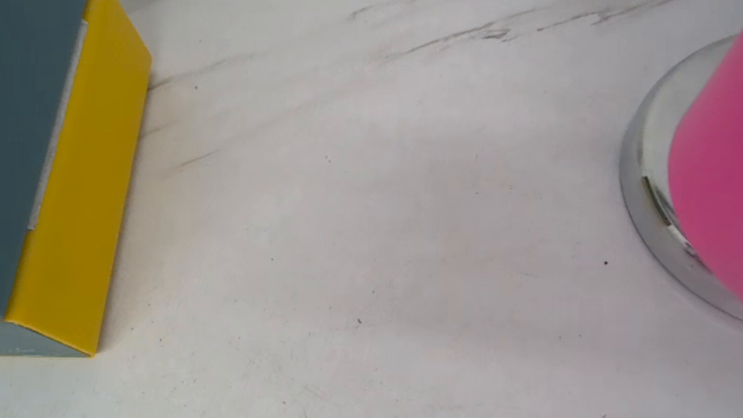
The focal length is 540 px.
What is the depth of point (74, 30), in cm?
29.1
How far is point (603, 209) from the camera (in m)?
0.28
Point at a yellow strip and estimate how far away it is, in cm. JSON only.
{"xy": [69, 247], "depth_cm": 28.3}
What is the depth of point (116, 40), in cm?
33.0
